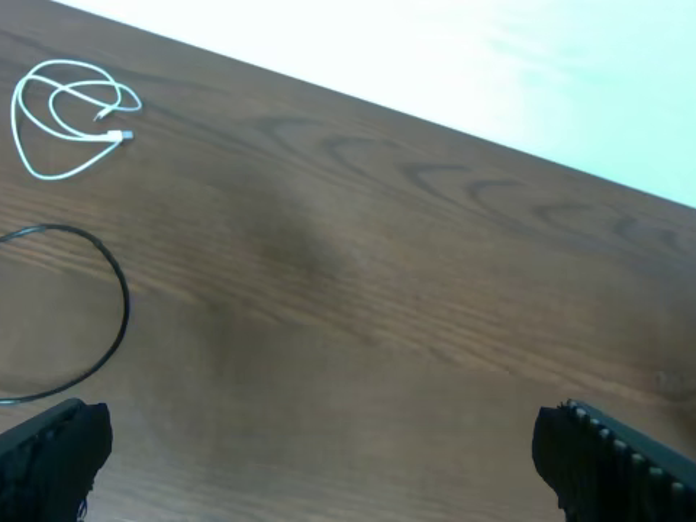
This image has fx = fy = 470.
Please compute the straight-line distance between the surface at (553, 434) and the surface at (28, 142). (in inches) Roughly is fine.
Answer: 22 inches
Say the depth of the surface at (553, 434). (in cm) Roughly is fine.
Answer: 10 centimeters
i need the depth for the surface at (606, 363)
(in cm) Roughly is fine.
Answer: 59 centimeters
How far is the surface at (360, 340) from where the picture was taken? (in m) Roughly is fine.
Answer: 0.50 meters
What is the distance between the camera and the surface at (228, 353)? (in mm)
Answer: 448 millimeters
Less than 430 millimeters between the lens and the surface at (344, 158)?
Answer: Nope
